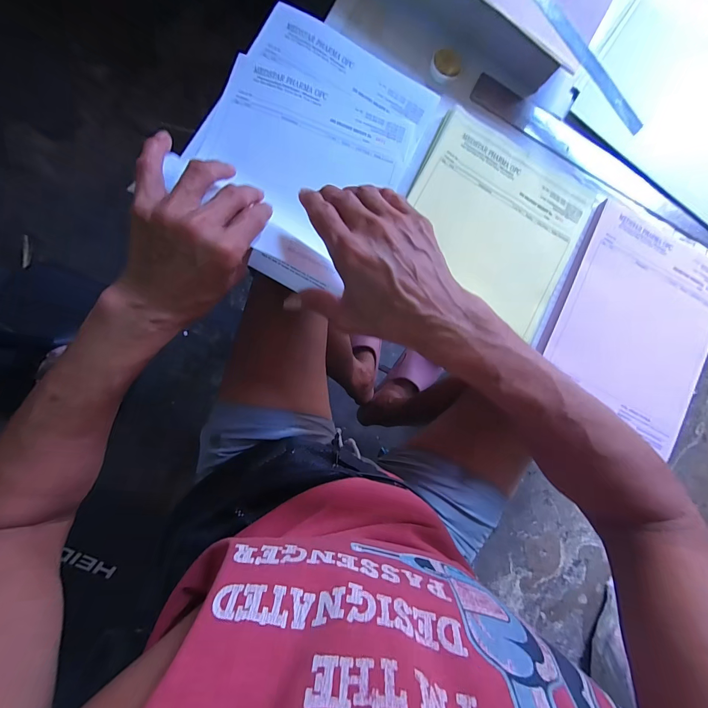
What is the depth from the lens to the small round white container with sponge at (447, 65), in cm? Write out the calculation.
Opposite edges: (444, 48), (444, 83)
Actual size across the line of sight: about 4.4 cm
Size in pixels = 83 - 48 = 35 px
Focal length: about 330 px
Distance = focal length * actual size / size in pixels = 330 * 4.4 / 35 = 41.5 cm
